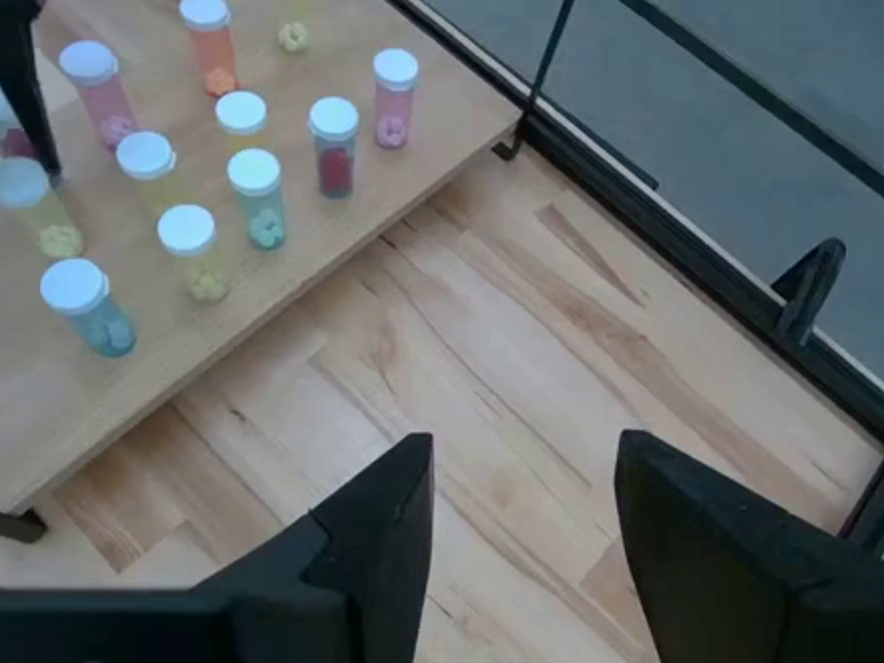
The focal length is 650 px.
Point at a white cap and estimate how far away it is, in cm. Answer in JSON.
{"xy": [71, 286], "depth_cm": 29.6}
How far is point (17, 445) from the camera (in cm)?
32.2
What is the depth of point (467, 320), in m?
0.448
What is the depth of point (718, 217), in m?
1.622
